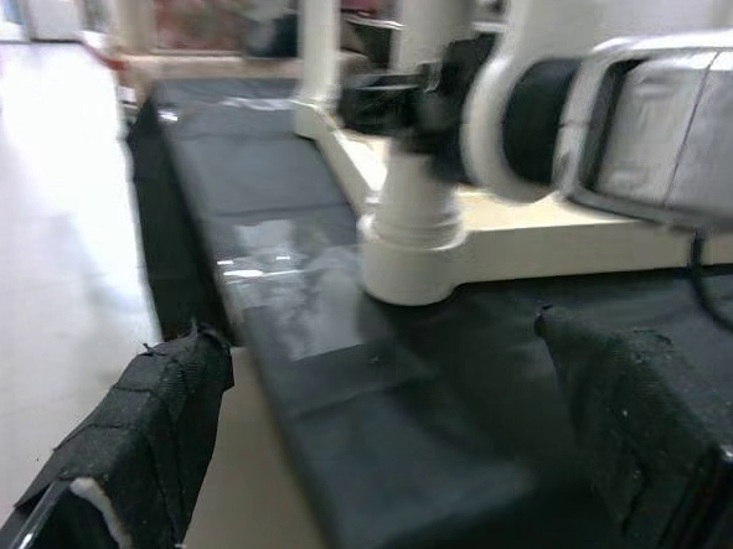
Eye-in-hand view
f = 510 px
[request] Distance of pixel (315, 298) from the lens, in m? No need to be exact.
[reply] 0.27 meters.
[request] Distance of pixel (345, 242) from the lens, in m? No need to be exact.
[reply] 0.33 meters.
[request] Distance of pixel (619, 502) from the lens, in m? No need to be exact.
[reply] 0.08 meters.
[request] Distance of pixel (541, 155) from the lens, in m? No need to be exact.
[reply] 0.17 meters.
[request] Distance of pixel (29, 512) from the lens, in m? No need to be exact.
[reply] 0.06 meters.
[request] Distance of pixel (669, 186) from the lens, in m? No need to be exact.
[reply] 0.14 meters.
